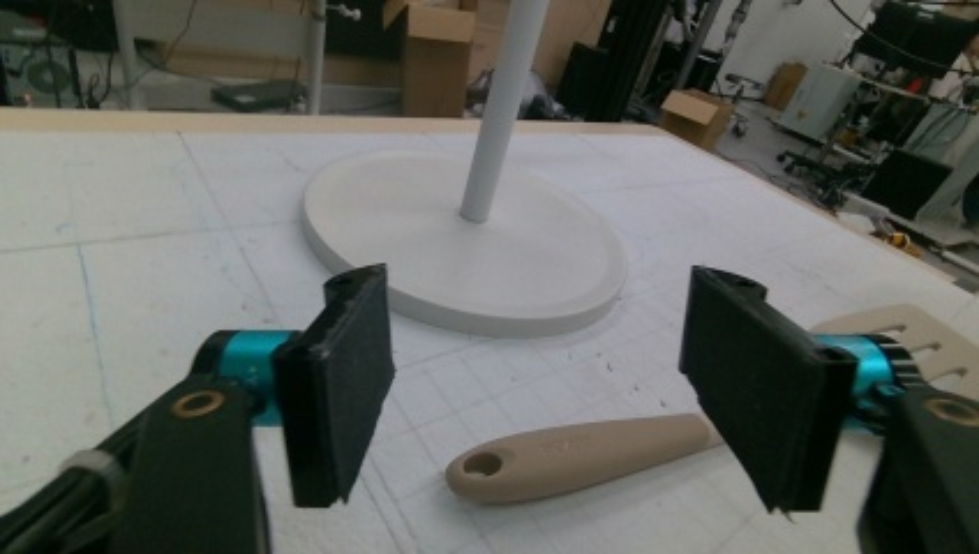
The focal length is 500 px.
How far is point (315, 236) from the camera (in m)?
0.270
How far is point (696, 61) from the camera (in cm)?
354.4
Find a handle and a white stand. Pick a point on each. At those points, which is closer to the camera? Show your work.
Handle: pixel (546, 462), depth ≈ 17.7 cm
White stand: pixel (518, 275), depth ≈ 28.3 cm
Comparison: 17.7 < 28.3
Answer: handle
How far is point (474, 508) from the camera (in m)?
0.174
